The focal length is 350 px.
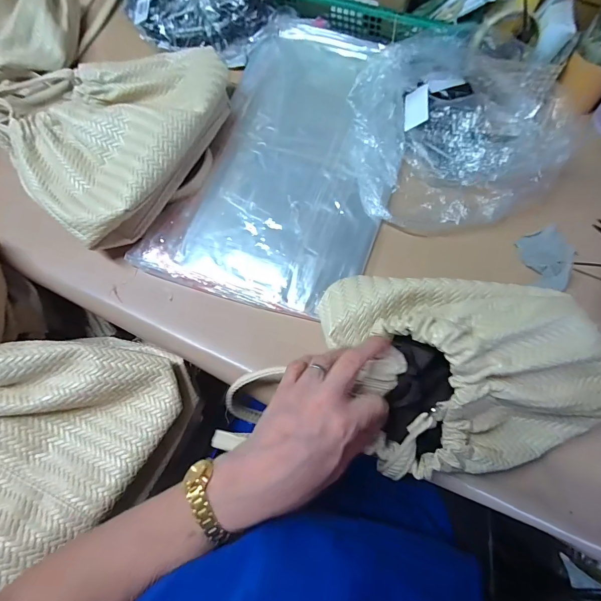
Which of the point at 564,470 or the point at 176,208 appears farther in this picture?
the point at 176,208

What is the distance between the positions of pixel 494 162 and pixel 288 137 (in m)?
0.278

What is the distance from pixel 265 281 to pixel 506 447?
12.06 inches

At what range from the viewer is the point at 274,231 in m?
0.442

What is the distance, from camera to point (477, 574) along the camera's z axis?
9.22 inches

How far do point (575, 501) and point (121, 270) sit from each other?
0.567 m

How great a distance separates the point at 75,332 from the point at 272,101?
19.04 inches

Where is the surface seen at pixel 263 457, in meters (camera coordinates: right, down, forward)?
(-0.027, 0.113, 0.250)

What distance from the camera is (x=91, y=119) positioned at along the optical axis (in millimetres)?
446

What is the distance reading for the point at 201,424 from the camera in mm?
461

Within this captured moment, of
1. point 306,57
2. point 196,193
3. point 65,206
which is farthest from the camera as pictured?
point 306,57

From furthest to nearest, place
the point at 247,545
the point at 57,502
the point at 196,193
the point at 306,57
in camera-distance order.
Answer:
the point at 306,57 → the point at 196,193 → the point at 57,502 → the point at 247,545

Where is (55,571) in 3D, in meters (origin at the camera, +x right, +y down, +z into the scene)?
(-0.186, 0.205, 0.263)

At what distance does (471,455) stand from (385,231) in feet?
0.917

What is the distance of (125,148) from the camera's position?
1.422 ft

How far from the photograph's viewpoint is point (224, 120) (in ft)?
1.703

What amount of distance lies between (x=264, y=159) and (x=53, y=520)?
476 mm

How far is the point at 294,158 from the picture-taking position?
19.46 inches

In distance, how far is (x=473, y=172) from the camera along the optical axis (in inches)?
16.46

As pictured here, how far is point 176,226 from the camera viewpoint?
1.492ft

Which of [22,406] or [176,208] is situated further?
[176,208]

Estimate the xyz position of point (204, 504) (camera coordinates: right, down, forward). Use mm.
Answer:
(-67, 143, 242)
